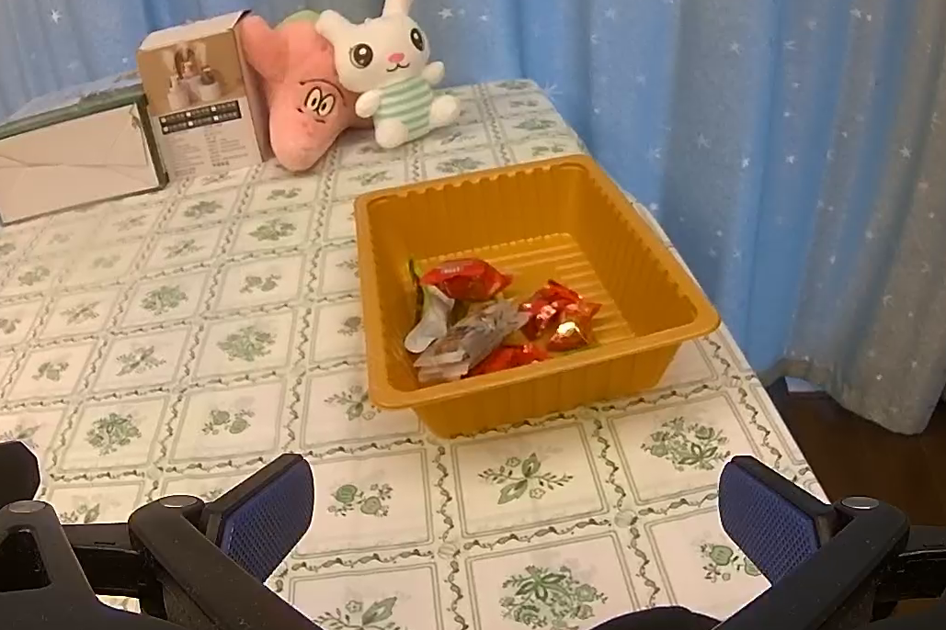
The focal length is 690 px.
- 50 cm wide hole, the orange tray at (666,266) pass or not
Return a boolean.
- True
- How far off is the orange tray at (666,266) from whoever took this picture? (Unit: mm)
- The camera is separated from the orange tray at (666,266) by 471 mm.
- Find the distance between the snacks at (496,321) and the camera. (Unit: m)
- The snacks at (496,321) appears at a camera distance of 0.477 m.
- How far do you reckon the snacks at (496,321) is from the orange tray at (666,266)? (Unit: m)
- Taking depth into account, the snacks at (496,321) and the orange tray at (666,266) are 0.124 m apart.
